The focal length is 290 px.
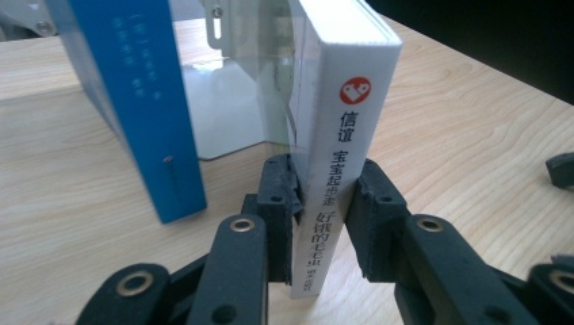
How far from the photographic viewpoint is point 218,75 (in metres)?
0.284

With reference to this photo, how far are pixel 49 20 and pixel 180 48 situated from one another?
4.74 inches

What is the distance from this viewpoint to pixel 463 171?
0.223 meters

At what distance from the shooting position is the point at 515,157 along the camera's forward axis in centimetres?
24.1

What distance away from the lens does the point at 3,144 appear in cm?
19.8

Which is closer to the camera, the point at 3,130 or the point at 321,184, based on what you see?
the point at 321,184

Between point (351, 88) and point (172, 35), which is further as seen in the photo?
point (172, 35)

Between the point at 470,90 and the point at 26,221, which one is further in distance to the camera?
the point at 470,90

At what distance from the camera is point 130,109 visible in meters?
0.113

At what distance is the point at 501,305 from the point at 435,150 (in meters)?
0.209

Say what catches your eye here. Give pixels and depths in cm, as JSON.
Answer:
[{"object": "upright blue hardcover book", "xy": [136, 95], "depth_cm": 11.0}, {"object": "slim white paperback book", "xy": [345, 136], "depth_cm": 7.1}, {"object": "pale wood-grain table", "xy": [474, 136], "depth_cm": 25.6}]

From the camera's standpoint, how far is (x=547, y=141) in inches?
10.30

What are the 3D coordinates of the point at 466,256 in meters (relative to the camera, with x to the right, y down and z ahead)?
(0.037, 0.019, 0.060)

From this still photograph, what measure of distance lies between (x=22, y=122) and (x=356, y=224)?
0.843ft

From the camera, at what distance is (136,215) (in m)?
0.169

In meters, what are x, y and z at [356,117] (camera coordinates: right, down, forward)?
(0.016, -0.010, 0.067)

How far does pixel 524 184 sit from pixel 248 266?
247mm

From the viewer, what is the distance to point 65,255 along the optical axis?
5.90 inches
